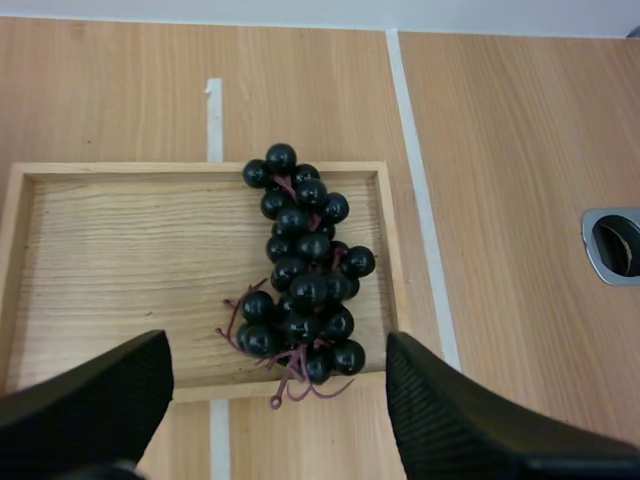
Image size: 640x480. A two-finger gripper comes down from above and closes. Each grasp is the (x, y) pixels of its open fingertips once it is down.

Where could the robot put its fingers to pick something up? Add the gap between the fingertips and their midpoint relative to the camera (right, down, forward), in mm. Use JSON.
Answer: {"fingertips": [[238, 269], [371, 296]], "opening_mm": 86, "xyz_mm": [-11, 26, 248]}

